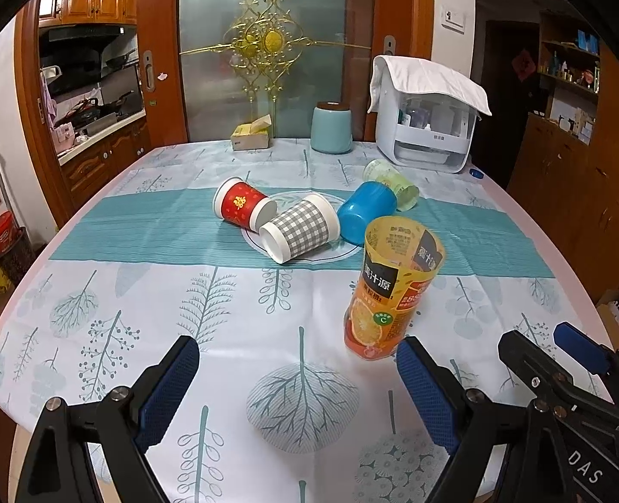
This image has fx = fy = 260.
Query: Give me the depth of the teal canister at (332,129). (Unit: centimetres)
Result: Approx. 63.1 cm
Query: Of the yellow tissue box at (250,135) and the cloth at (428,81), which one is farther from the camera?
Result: The yellow tissue box
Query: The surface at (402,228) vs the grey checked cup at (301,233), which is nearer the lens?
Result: The surface at (402,228)
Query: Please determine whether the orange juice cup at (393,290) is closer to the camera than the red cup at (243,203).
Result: Yes
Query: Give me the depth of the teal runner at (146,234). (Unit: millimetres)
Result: Approx. 376 mm
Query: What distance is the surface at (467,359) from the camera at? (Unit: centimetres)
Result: Approx. 23.7 cm
